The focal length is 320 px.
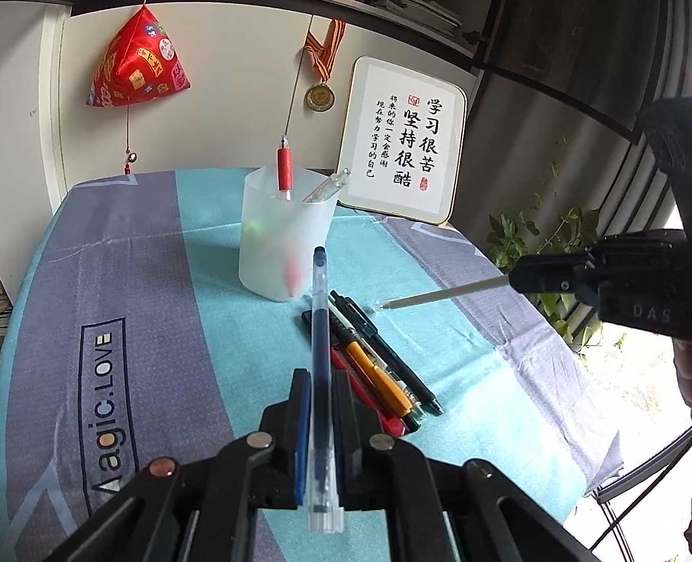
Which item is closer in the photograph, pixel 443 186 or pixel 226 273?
pixel 226 273

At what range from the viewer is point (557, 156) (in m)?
0.648

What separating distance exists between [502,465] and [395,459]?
0.187 metres

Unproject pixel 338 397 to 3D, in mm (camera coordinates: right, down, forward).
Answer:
(-2, 40, 102)

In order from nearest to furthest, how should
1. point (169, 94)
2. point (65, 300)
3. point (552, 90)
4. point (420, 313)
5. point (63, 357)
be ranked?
point (63, 357) < point (65, 300) < point (420, 313) < point (169, 94) < point (552, 90)

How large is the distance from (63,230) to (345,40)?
65.8 centimetres

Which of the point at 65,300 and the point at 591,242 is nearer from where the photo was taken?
the point at 65,300

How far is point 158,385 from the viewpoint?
0.171 m

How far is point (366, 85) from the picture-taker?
399 mm

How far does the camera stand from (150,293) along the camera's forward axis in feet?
0.748

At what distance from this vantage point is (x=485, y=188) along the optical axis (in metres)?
0.887

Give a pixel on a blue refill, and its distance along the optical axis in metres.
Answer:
(320, 335), 0.136 metres

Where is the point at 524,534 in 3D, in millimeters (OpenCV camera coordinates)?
(43, 56, 45)

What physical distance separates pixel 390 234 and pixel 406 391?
0.240 metres

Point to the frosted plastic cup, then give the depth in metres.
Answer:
(280, 232), 0.223 metres

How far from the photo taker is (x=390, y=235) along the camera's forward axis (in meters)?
0.410

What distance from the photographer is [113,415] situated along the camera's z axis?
14.2 centimetres

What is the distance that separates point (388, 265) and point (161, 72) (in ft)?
1.625

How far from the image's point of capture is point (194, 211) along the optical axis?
0.341 meters
